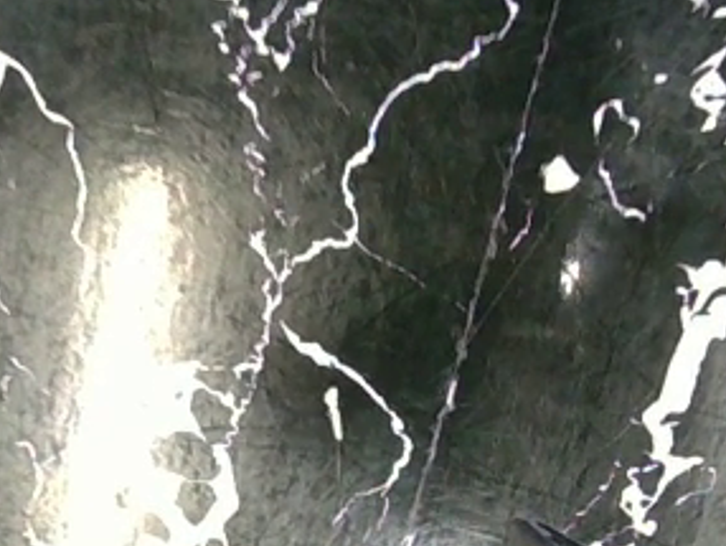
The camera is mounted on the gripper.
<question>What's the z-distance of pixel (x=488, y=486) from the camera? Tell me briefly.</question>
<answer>Close to 0.208 m.</answer>
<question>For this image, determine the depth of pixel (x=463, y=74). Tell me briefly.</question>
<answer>Approximately 0.202 m.</answer>
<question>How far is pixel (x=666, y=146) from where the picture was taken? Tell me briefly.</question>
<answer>0.198 m or so.</answer>
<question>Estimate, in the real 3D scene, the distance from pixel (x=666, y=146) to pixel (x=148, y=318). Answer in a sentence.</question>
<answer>I'd say 0.108 m.</answer>
